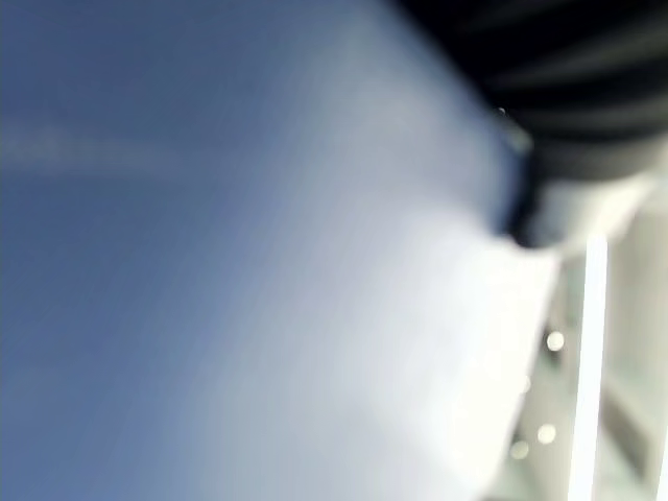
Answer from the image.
> Depth-wise, how much farther is pixel (607, 209) than pixel (258, 87)? Reply in plain English.
It's 3.8 cm farther away.
> Of the two, pixel (24, 277) and pixel (568, 53), which is closest to the camera? Reply in plain English.
I'd say pixel (24, 277).
> Say the depth of pixel (625, 189). Reply in plain English.
It's 11.1 cm away.
> Say the depth of pixel (637, 179). Reply in plain English.
Depth: 10.6 cm.
> How far apart, point to point, are pixel (258, 87) and pixel (275, 183)? Reply in plain English.
They're about 2.3 cm apart.
> Give the depth of pixel (275, 183) relative to the camera. Reply in plain English.
It's 8.9 cm away.
